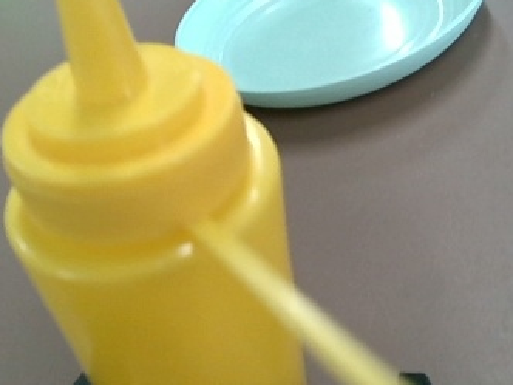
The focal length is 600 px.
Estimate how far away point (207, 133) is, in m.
0.088
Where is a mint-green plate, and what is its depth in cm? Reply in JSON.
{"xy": [322, 20], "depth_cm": 39.1}
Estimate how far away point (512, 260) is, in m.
0.228
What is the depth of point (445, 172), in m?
0.271
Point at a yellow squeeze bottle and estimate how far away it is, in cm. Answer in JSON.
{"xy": [133, 144], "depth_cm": 8.4}
